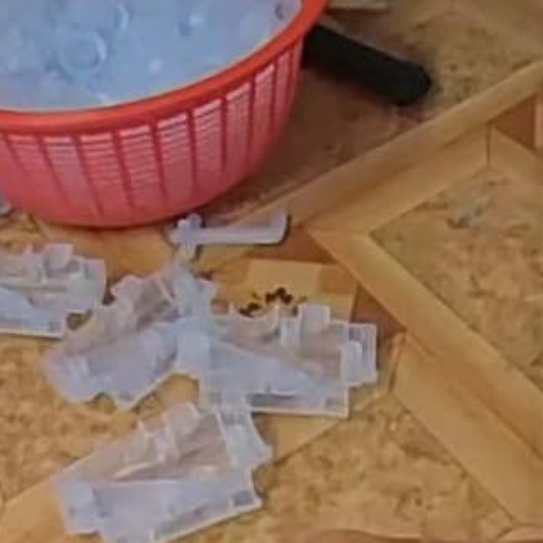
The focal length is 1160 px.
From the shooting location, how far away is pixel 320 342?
431mm

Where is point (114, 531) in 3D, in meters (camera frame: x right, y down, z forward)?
(-0.050, 0.083, 0.371)

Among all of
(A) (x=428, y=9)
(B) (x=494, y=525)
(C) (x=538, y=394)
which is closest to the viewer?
(B) (x=494, y=525)

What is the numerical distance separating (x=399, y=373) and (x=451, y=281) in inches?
2.13

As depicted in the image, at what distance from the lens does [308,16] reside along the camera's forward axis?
0.455 metres

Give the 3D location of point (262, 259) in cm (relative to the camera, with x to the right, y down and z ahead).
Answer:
(-0.4, -0.5, 47.9)

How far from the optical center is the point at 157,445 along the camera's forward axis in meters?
0.394

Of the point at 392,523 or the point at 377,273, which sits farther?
the point at 377,273

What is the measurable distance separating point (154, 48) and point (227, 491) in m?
0.227

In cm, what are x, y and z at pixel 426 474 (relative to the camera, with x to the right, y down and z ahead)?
(4.9, 6.5, 38.8)

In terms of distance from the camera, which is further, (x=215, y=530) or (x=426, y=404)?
(x=426, y=404)

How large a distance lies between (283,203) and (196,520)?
17.7 centimetres

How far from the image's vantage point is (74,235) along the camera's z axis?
509mm

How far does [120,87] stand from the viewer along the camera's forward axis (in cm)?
50.0

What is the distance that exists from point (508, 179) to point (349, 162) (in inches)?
2.78

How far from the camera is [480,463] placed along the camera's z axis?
38.7 centimetres

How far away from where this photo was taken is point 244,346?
0.429 metres

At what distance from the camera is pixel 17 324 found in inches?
17.94

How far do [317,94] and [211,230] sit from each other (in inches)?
4.74

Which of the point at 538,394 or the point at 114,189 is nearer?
the point at 538,394

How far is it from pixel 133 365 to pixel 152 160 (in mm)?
88

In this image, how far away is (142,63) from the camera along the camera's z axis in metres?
0.516

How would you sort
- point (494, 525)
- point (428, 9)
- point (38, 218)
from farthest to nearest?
point (428, 9), point (38, 218), point (494, 525)
